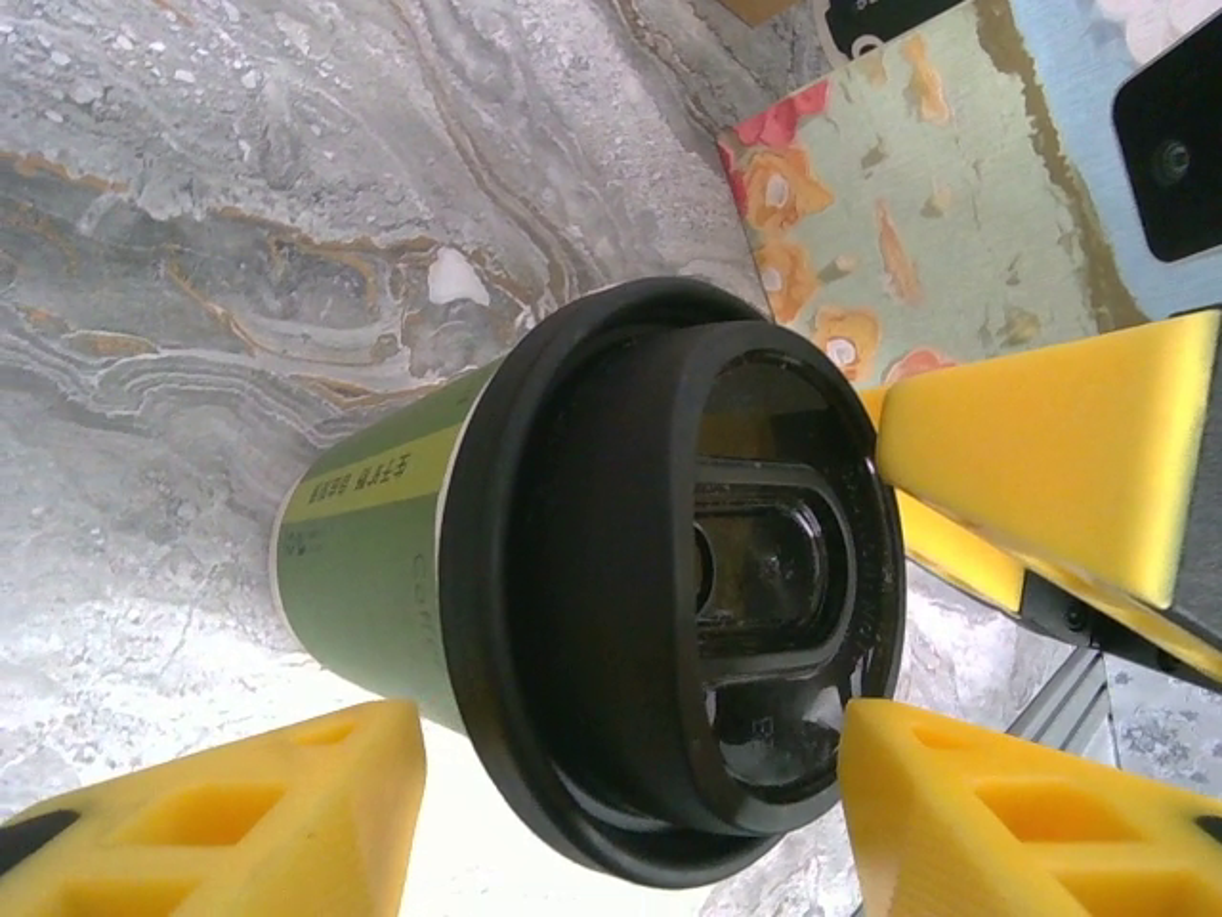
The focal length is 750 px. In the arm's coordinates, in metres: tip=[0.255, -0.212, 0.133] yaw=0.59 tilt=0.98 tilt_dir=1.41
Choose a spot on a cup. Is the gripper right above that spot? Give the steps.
Cup: at (382, 554)
Going straight down, the gripper lands at: (630, 741)
Gap right in the image ≈ -0.011 m
Gap up in the image ≈ 0.024 m
Image right, in the arm's axes = (cos(yaw), sin(yaw)) = (cos(0.59), sin(0.59)) = (0.831, 0.556)
Image up, in the arm's axes = (-sin(yaw), cos(yaw)) = (-0.556, 0.831)
Move = gap right × image right + gap up × image up = -0.011 × (0.831, 0.556) + 0.024 × (-0.556, 0.831) = (-0.022, 0.014) m
Goal = tip + move = (0.255, -0.212) + (-0.022, 0.014) = (0.233, -0.198) m
Distance to move = √((-0.022)² + 0.014²) = 0.026 m
Lined up (within 0.02 m)? 0.026 ≥ 0.02, so no
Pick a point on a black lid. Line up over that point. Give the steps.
Black lid: at (766, 575)
Going straight down, the gripper lands at: (630, 741)
Gap right in the image ≈ 0.031 m
Gap up in the image ≈ 0.021 m
Image right, in the arm's axes = (cos(yaw), sin(yaw)) = (cos(0.59), sin(0.59)) = (0.831, 0.556)
Image up, in the arm's axes = (-sin(yaw), cos(yaw)) = (-0.556, 0.831)
Move = gap right × image right + gap up × image up = 0.031 × (0.831, 0.556) + 0.021 × (-0.556, 0.831) = (0.014, 0.035) m
Goal = tip + move = (0.255, -0.212) + (0.014, 0.035) = (0.269, -0.177) m
Distance to move = √(0.014² + 0.035²) = 0.038 m
Already lined up (within 0.02 m)? 0.038 ≥ 0.02, so no
